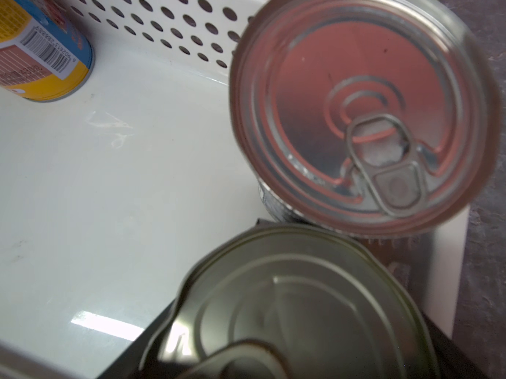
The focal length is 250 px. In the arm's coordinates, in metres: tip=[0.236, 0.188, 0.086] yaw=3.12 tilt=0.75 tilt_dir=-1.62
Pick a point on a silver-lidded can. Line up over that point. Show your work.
Silver-lidded can: at (365, 105)
Spot straight below the gripper: (287, 281)
Error right in the image ~ 0.024 m
Error up in the image ~ 0.063 m
Image right, in the arm's axes = (cos(yaw), sin(yaw)) = (cos(3.12), sin(3.12)) = (-1.000, 0.022)
Image up, in the arm's axes = (-sin(yaw), cos(yaw)) = (-0.022, -1.000)
Move = error right * image right + error up * image up = 0.024 * (-1.000, 0.022) + 0.063 * (-0.022, -1.000) = (-0.025, -0.062) m
Target = tip + move = (0.236, 0.188) + (-0.025, -0.062) = (0.211, 0.126) m
Distance to move = sqrt((-0.025)**2 + (-0.062)**2) = 0.067 m
Lined up before the move (within 0.02 m)? 0.067 >= 0.02, so no
